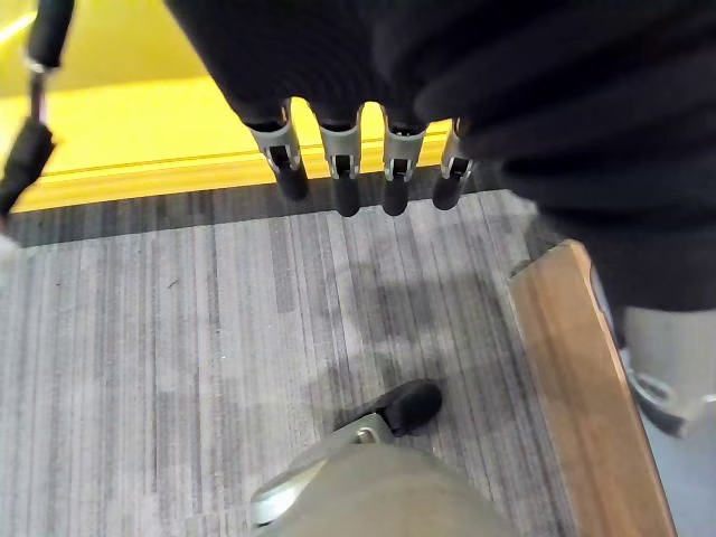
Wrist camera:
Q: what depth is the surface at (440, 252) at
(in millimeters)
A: Maybe 646mm.
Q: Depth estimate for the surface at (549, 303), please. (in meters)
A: About 0.564m from the camera.
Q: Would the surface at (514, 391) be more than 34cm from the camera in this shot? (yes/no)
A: Yes
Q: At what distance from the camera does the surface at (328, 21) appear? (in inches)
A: 2.4in or so.
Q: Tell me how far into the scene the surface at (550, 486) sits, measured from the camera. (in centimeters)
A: It's 54.5cm away.
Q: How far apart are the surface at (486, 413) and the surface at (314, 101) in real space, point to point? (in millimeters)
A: ~592mm
